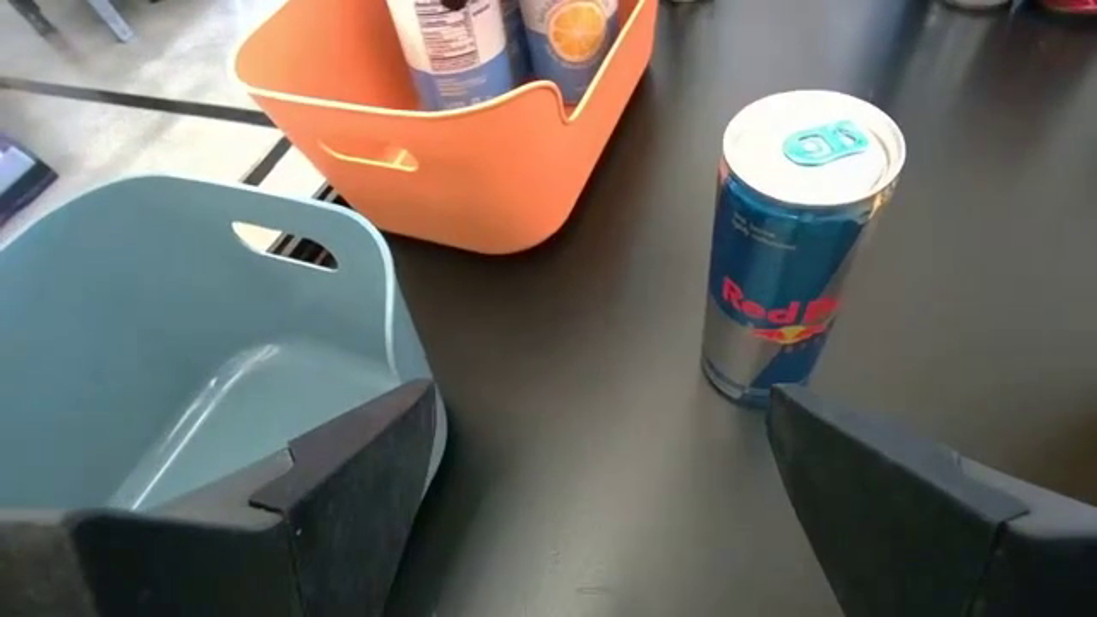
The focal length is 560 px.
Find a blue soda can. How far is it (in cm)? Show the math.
Position in the image: (794, 240)
Endpoints: (715, 212), (847, 273)
Span in pixels = sqrt((847 - 715)^2 + (273 - 212)^2) = 145 px
Real span ≈ 4.7 cm
Distance from the camera = focal length * real span / span in pixels = 560 * 4.7 / 145 = 18.2 cm
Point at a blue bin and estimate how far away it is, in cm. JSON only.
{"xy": [155, 345], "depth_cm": 28.5}
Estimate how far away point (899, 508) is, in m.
0.072
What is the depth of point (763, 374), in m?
0.237
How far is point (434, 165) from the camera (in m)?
0.270
